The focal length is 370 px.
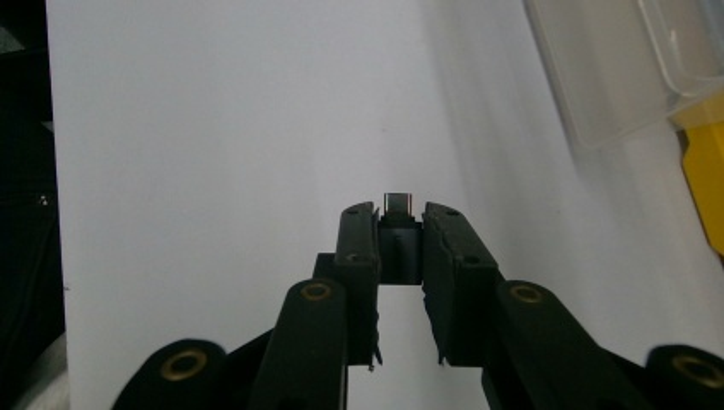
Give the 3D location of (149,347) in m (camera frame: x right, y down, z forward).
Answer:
(-0.104, 0.070, 0.181)

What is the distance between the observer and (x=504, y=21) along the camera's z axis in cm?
21.7

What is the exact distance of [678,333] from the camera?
0.635 feet

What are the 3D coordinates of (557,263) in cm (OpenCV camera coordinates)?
(10.4, 3.1, 19.6)

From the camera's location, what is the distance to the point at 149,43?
20.5 cm

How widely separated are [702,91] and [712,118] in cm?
9.5

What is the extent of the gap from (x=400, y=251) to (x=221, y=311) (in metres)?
0.13

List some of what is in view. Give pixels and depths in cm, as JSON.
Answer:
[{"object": "small dark plug", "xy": [398, 224], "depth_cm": 10.0}]

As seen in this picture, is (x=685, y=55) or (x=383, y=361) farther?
(x=383, y=361)

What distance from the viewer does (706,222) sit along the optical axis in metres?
0.20

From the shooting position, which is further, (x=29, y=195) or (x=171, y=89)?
(x=29, y=195)

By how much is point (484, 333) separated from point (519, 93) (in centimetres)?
17.6

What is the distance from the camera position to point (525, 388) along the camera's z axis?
6.0 centimetres

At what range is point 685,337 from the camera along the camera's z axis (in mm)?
194

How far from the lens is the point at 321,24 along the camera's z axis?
0.21 metres

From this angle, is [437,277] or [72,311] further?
[72,311]

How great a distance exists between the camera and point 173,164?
196 mm

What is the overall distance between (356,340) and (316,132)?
14.5 cm
